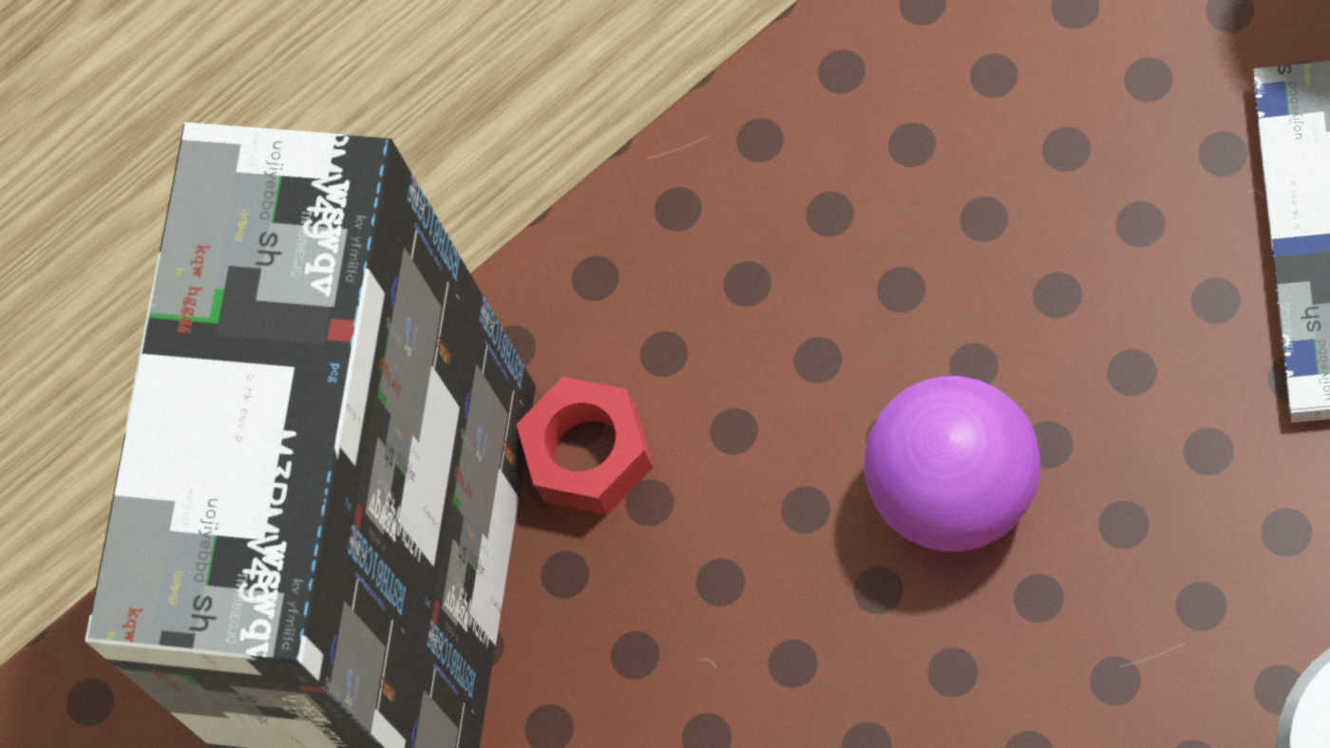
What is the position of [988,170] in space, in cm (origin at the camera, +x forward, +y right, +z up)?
(126.4, 11.0, 6.9)

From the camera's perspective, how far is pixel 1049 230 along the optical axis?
49.37 inches

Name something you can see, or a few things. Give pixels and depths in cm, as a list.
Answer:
- nut (568,413): 124.5 cm
- box (313,457): 102.4 cm

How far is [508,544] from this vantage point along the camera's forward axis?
1.242 metres

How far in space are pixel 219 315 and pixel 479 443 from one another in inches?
6.51

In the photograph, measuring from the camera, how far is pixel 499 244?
227.4cm

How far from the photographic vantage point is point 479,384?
3.877 ft

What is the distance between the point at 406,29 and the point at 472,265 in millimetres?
166

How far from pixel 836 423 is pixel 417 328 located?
0.647ft

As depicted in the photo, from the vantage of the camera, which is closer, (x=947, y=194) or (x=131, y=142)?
(x=947, y=194)

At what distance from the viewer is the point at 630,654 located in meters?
1.229

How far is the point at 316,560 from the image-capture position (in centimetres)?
101.5

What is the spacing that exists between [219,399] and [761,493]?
26.1 cm

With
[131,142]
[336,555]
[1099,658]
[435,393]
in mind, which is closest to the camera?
[336,555]

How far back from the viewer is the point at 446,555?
3.797ft

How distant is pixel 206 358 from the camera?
3.406 feet

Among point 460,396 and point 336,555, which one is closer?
point 336,555

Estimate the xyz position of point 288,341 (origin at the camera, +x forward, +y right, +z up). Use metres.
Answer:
(1.036, -0.105, 0.009)
